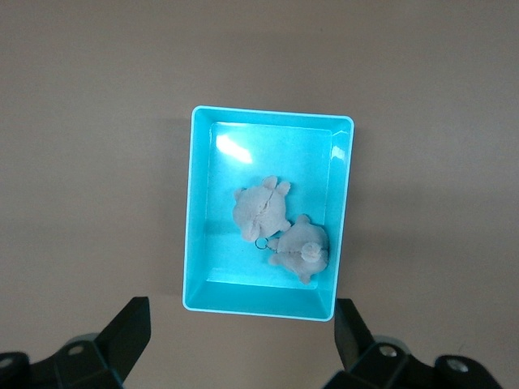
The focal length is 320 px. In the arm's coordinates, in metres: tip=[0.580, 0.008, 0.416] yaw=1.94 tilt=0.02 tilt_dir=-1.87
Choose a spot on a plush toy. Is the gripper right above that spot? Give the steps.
Plush toy: pixel (258, 212)
Going straight down, the gripper lands at: (260, 219)
Error right in the picture ≈ -0.003 m
Error up in the picture ≈ 0.011 m
Picture right, in the arm's axes = (cos(yaw), sin(yaw)) = (cos(1.94), sin(1.94)) = (-0.361, 0.933)
Picture up, in the arm's axes = (-sin(yaw), cos(yaw)) = (-0.933, -0.361)
Move = error right × picture right + error up × picture up = -0.003 × (-0.361, 0.933) + 0.011 × (-0.933, -0.361) = (-0.009, -0.007) m
New position = tip + move = (0.580, 0.008) + (-0.009, -0.007) = (0.571, 0.001) m
Length of the move = √((-0.009)² + (-0.007)²) = 0.011 m
Lined up (within 0.02 m)? 0.011 < 0.02, so yes
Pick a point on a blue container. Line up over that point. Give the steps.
Blue container: pixel (240, 146)
Going straight down, the gripper lands at: (260, 219)
Error right in the picture ≈ -0.035 m
Error up in the picture ≈ 0.126 m
Picture right, in the arm's axes = (cos(yaw), sin(yaw)) = (cos(1.94), sin(1.94)) = (-0.361, 0.933)
Picture up, in the arm's axes = (-sin(yaw), cos(yaw)) = (-0.933, -0.361)
Move = error right × picture right + error up × picture up = -0.035 × (-0.361, 0.933) + 0.126 × (-0.933, -0.361) = (-0.105, -0.078) m
New position = tip + move = (0.580, 0.008) + (-0.105, -0.078) = (0.475, -0.070) m
Length of the move = √((-0.105)² + (-0.078)²) = 0.131 m
Lined up before moving (within 0.02 m)? 0.131 ≥ 0.02, so no
